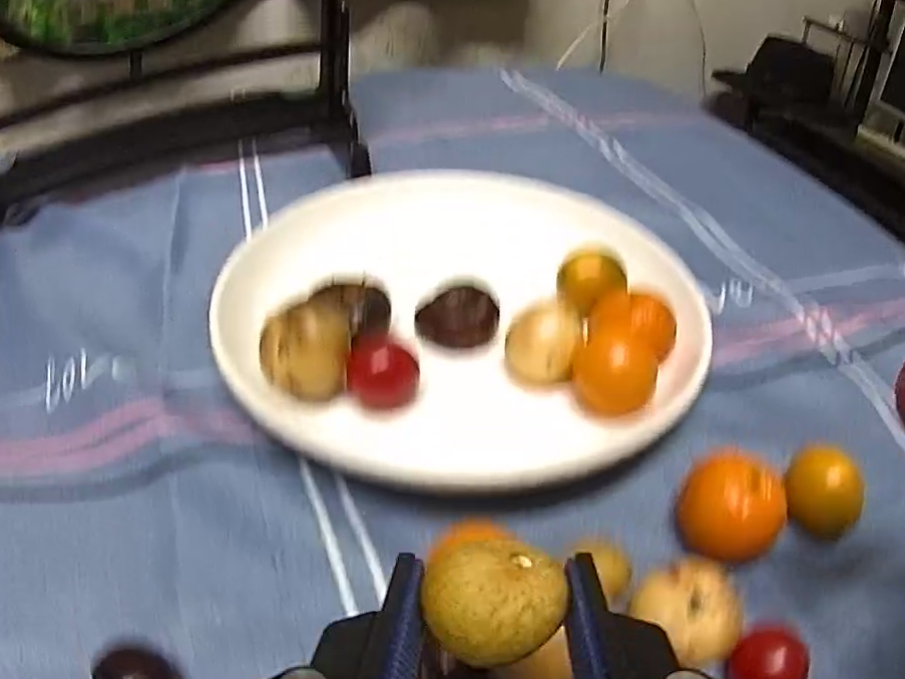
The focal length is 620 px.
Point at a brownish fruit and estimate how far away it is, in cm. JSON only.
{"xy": [302, 354], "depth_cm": 25.4}
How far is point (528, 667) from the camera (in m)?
0.173
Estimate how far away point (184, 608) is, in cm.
20.2
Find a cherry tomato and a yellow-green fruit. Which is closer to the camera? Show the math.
Cherry tomato: at (382, 371), depth ≈ 25.7 cm
Yellow-green fruit: at (492, 602), depth ≈ 10.3 cm
Depths: 10.3 < 25.7
Answer: yellow-green fruit
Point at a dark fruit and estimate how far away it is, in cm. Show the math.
Location: (457, 319)
Edge pixels: (415, 315), (499, 315)
Apparent span = 499 - 415 = 84 px
Actual span ≈ 4.1 cm
Distance from the camera = focal length * actual span / apparent span = 620 * 4.1 / 84 = 30.3 cm
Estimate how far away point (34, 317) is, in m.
0.305
